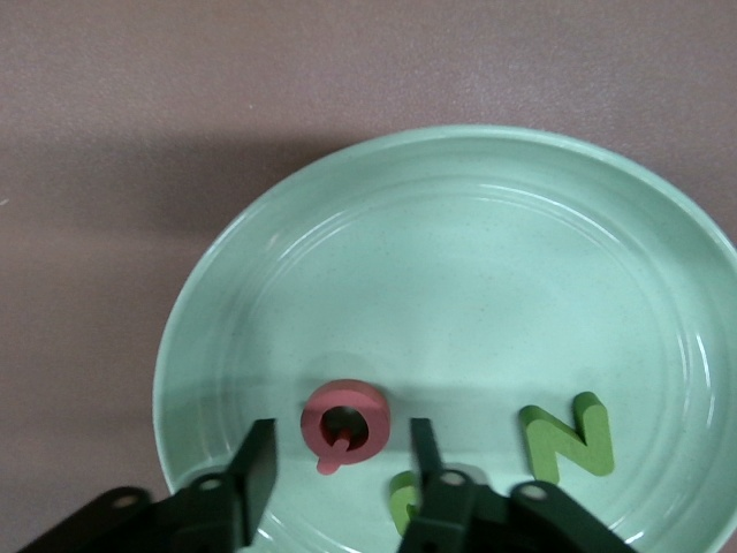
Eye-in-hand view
(1) Planning a pinch grasp on the pink Q-shaped letter: how wide is it (inches)? Reply in plain English.
Solution: My estimate is 1.3 in.
(2) In the actual world, the mint green plate at (479, 271) is how far from the pink Q-shaped letter at (339, 446) (inches)? Reply in plain English.
Solution: It comes to 3.2 in.
